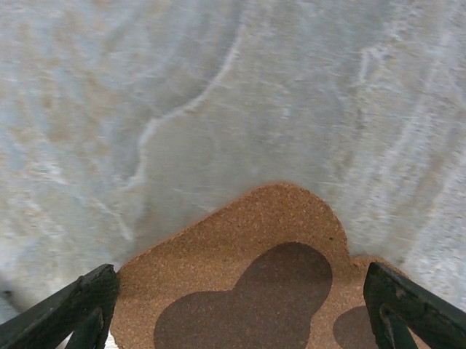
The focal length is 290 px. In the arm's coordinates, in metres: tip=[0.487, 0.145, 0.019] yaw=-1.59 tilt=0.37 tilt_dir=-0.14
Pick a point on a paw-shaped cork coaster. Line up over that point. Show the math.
Paw-shaped cork coaster: at (247, 283)
Going straight down, the gripper lands at: (240, 267)
Error right in the picture ≈ 0.002 m
Error up in the picture ≈ -0.007 m
Picture right, in the arm's axes = (cos(yaw), sin(yaw)) = (cos(-1.59), sin(-1.59)) = (-0.019, -1.000)
Picture up, in the arm's axes = (-sin(yaw), cos(yaw)) = (1.000, -0.019)
Move = error right × picture right + error up × picture up = 0.002 × (-0.019, -1.000) + (-0.007) × (1.000, -0.019) = (-0.007, -0.002) m
Goal = tip + move = (0.487, 0.145) + (-0.007, -0.002) = (0.480, 0.143) m
Distance to move = √((-0.007)² + (-0.002)²) = 0.007 m
Lined up to begin with (within 0.02 m)? 0.007 < 0.02, so yes
